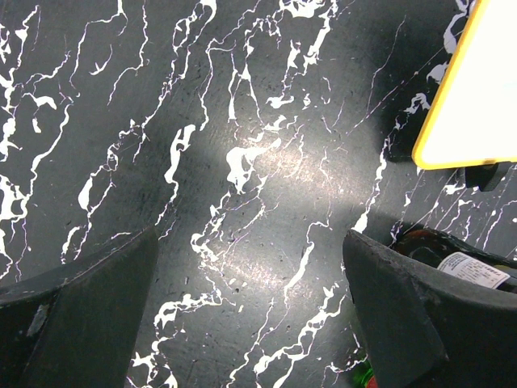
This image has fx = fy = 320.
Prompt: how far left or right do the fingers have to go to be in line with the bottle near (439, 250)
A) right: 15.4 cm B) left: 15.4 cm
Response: A

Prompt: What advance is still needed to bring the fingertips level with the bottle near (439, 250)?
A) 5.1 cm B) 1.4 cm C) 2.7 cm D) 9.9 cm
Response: A

